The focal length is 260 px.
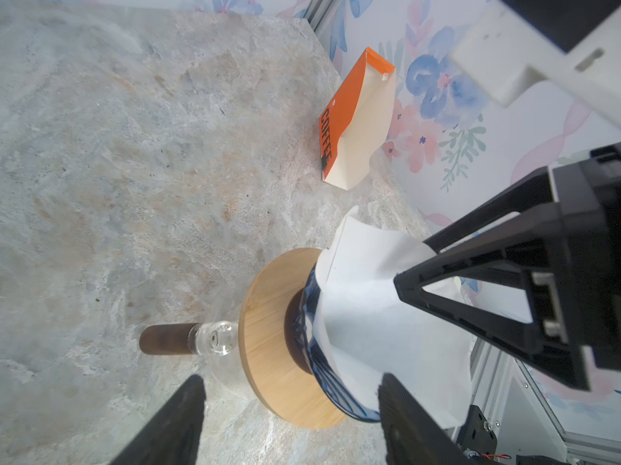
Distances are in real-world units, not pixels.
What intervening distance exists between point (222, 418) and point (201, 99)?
359 mm

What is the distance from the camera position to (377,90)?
0.381 meters

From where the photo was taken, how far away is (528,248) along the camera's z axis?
0.357 feet

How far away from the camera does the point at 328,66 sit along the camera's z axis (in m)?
0.548

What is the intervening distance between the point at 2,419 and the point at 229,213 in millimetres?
243

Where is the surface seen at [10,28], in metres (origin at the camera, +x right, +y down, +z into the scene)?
(-0.303, -0.193, 0.246)

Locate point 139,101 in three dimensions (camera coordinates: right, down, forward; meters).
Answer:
(-0.203, -0.146, 0.299)

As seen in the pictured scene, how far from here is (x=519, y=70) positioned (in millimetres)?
98

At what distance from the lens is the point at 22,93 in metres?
0.235

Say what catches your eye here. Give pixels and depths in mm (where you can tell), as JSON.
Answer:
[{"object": "round wooden collar", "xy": [272, 321], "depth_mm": 179}, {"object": "white coffee filter", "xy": [361, 321]}, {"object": "orange filter box", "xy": [357, 120], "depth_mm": 371}]

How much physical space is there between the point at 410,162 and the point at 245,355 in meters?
0.544

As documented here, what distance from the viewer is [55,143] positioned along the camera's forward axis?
237 mm

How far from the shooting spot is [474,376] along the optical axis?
49.7 cm

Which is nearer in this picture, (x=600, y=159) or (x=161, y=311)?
(x=600, y=159)

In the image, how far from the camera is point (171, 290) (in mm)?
256

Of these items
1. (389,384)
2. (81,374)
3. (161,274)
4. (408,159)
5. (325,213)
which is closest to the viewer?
(389,384)

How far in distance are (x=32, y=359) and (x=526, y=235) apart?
1.055 feet

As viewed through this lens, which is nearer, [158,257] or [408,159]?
[158,257]
